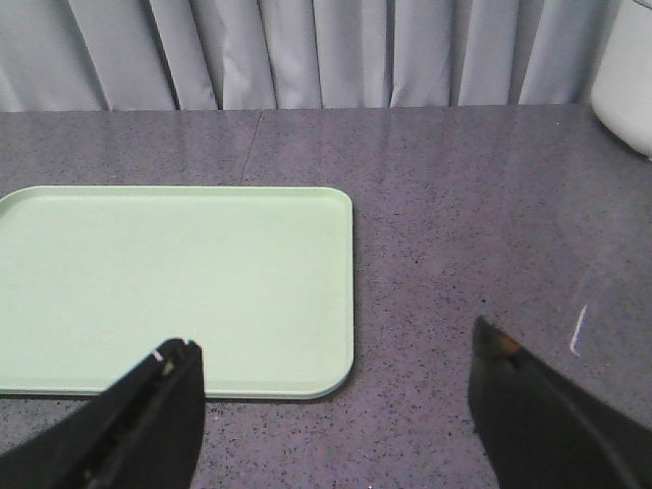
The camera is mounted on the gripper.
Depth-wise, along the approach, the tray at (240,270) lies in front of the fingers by 317 mm.
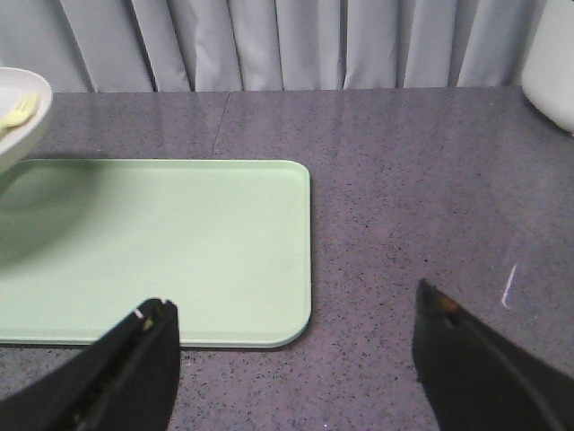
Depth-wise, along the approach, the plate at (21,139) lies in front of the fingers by 292 mm.
